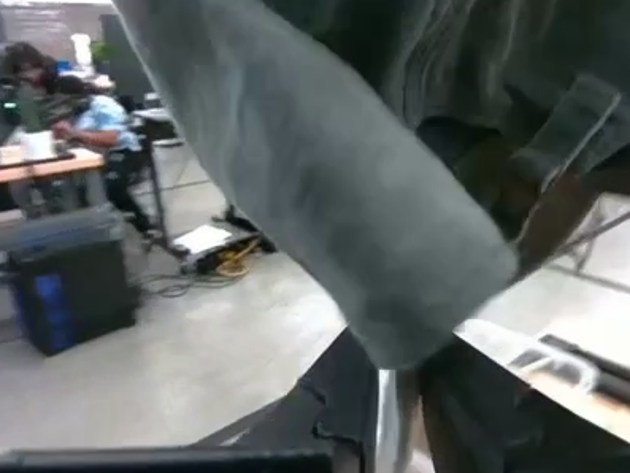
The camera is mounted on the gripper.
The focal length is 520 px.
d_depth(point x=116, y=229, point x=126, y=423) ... 64 cm
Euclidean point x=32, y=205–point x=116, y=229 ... 41 cm
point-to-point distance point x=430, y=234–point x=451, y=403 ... 3 cm
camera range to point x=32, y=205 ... 266 cm
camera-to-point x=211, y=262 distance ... 340 cm
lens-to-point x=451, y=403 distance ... 8 cm
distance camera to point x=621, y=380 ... 75 cm
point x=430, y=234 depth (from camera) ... 8 cm
